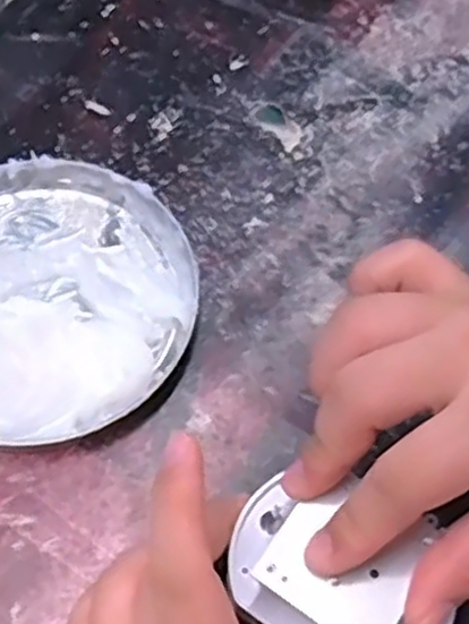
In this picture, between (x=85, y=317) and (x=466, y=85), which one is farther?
(x=466, y=85)

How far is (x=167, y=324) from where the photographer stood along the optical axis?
317 millimetres

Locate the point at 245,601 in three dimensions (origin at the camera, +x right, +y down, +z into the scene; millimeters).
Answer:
(3, 91, 246)

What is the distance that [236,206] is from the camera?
0.355 m

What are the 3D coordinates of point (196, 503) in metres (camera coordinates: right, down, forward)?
(-0.010, 0.050, 0.207)

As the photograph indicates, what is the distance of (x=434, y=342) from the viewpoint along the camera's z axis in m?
0.225

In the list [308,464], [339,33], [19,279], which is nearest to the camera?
[308,464]

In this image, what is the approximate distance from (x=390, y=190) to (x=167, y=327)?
121mm

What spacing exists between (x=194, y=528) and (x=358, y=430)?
56 mm

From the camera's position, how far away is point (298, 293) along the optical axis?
0.333 metres

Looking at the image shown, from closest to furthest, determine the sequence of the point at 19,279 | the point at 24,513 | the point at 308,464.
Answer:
the point at 308,464 → the point at 24,513 → the point at 19,279

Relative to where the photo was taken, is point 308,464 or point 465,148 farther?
point 465,148

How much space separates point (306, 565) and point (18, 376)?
0.406ft

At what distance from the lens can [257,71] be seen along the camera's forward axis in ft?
1.292

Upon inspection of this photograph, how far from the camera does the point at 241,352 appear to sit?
1.045ft

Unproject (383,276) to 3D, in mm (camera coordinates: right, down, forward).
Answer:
(46, -11, 253)

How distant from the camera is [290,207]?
0.356m

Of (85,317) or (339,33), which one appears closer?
(85,317)

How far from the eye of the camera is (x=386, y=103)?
387mm

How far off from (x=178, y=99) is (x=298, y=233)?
95mm

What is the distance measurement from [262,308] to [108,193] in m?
0.087

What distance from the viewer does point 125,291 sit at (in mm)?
323

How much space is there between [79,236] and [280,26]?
0.160 m
